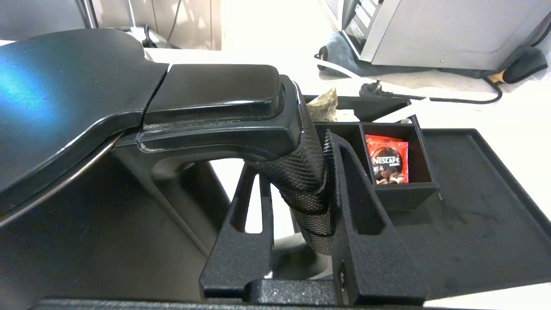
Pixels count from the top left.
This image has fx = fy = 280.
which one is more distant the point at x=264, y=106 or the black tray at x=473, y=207 The black tray at x=473, y=207
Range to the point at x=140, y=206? 99 mm
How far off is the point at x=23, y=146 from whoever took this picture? 78 mm
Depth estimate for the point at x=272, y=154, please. 95 mm
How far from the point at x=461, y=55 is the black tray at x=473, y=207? 337 mm
